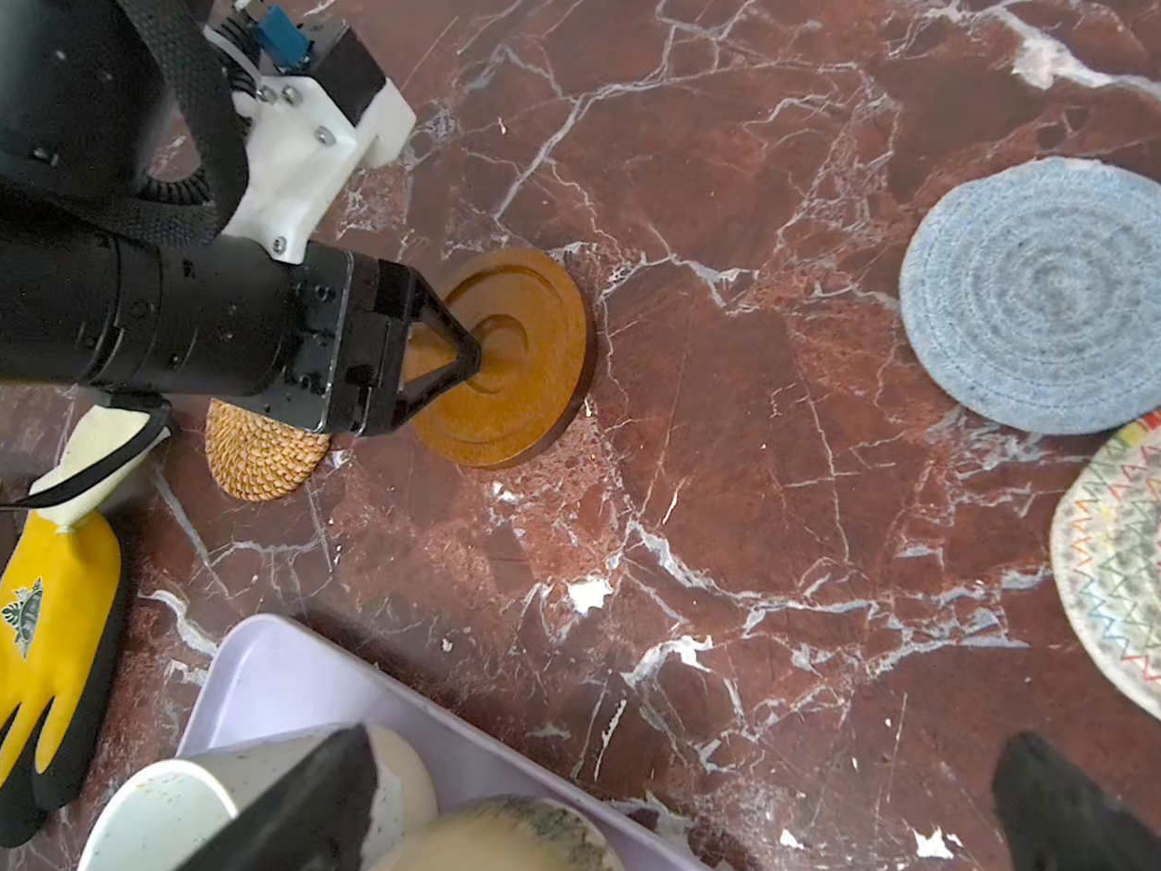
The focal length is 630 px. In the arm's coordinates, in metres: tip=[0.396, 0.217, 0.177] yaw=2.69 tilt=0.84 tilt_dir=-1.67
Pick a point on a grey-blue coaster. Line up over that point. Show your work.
Grey-blue coaster: pixel (1062, 288)
Going straight down, the gripper lands at: (823, 668)
Gap right in the image: about 0.101 m
Gap up in the image: about 0.129 m
Image right, in the arm's axes = (cos(yaw), sin(yaw)) = (cos(2.69), sin(2.69)) = (-0.900, 0.436)
Image up, in the arm's axes = (-sin(yaw), cos(yaw)) = (-0.436, -0.900)
Move = gap right * image right + gap up * image up = 0.101 * (-0.900, 0.436) + 0.129 * (-0.436, -0.900) = (-0.147, -0.072) m
New position = tip + move = (0.396, 0.217) + (-0.147, -0.072) = (0.249, 0.145) m
Length of the move = sqrt((-0.147)^2 + (-0.072)^2) = 0.164 m
Lined up already (within 0.02 m)? 0.164 >= 0.02, so no
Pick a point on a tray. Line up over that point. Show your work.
Tray: pixel (284, 681)
Going straight down, the gripper lands at: (823, 668)
Gap right in the image: about -0.274 m
Gap up in the image: about -0.012 m
Image right, in the arm's axes = (cos(yaw), sin(yaw)) = (cos(2.69), sin(2.69)) = (-0.900, 0.436)
Image up, in the arm's axes = (-sin(yaw), cos(yaw)) = (-0.436, -0.900)
Move = gap right * image right + gap up * image up = -0.274 * (-0.900, 0.436) + (-0.012) * (-0.436, -0.900) = (0.252, -0.109) m
New position = tip + move = (0.396, 0.217) + (0.252, -0.109) = (0.648, 0.108) m
Length of the move = sqrt(0.252^2 + (-0.109)^2) = 0.275 m
Lined up already (within 0.02 m)? 0.275 >= 0.02, so no
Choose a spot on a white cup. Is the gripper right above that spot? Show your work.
White cup: pixel (179, 801)
Going straight down, the gripper lands at: (823, 668)
Gap right in the image: about -0.229 m
Gap up in the image: about -0.043 m
Image right, in the arm's axes = (cos(yaw), sin(yaw)) = (cos(2.69), sin(2.69)) = (-0.900, 0.436)
Image up, in the arm's axes = (-sin(yaw), cos(yaw)) = (-0.436, -0.900)
Move = gap right * image right + gap up * image up = -0.229 * (-0.900, 0.436) + (-0.043) * (-0.436, -0.900) = (0.225, -0.061) m
New position = tip + move = (0.396, 0.217) + (0.225, -0.061) = (0.621, 0.156) m
Length of the move = sqrt(0.225^2 + (-0.061)^2) = 0.233 m
Lined up (within 0.02 m)? 0.233 >= 0.02, so no
